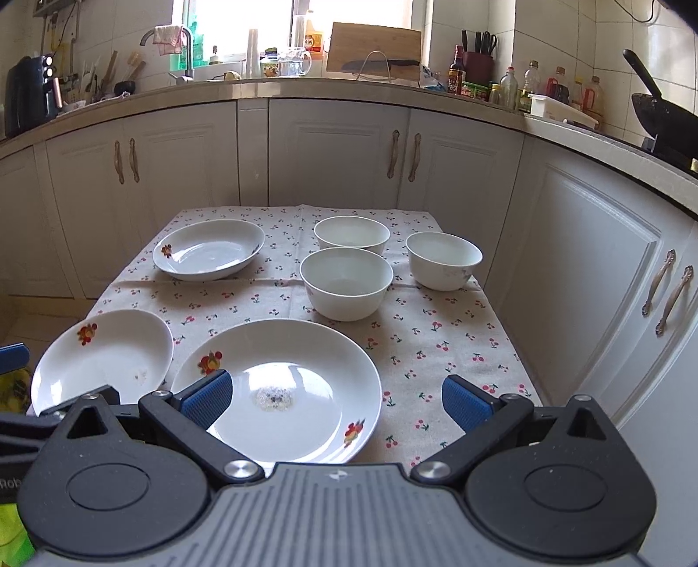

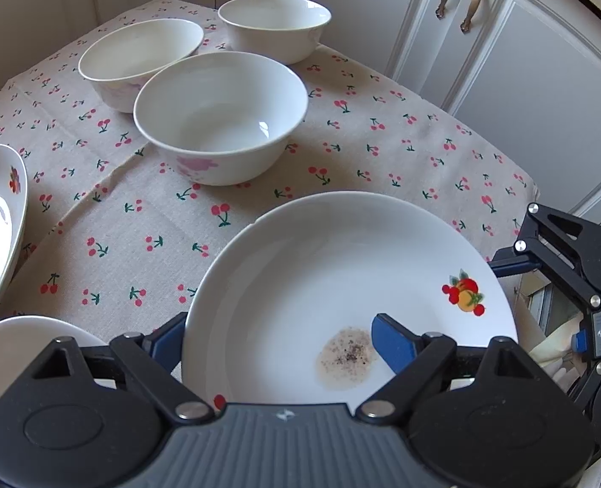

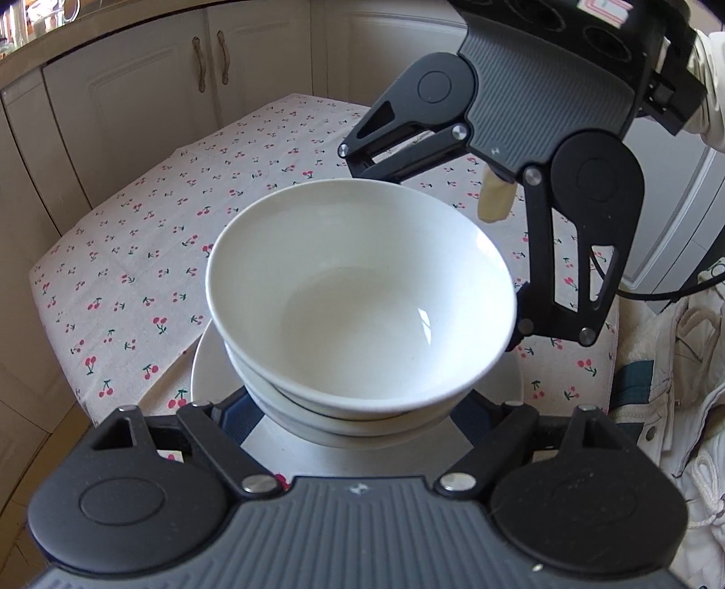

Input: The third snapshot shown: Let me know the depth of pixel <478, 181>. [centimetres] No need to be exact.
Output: approximately 36cm
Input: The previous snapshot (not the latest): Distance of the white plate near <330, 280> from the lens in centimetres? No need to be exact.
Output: approximately 17cm
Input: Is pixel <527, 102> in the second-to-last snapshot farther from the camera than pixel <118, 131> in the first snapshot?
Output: nope
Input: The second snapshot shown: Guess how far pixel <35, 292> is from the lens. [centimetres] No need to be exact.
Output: approximately 15cm
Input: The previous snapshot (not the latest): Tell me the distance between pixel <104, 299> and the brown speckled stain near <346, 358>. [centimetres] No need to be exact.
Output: approximately 14cm
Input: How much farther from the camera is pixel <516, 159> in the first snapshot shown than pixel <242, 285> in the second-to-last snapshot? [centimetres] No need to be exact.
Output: 72cm
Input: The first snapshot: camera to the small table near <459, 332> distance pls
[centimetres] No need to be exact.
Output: approximately 37cm
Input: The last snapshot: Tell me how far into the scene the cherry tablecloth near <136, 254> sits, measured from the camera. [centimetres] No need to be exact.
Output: approximately 28cm
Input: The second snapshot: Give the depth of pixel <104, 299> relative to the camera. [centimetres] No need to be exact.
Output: approximately 16cm
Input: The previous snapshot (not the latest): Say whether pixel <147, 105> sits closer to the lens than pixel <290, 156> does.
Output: yep
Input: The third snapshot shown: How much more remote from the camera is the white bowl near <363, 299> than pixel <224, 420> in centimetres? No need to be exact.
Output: approximately 5cm
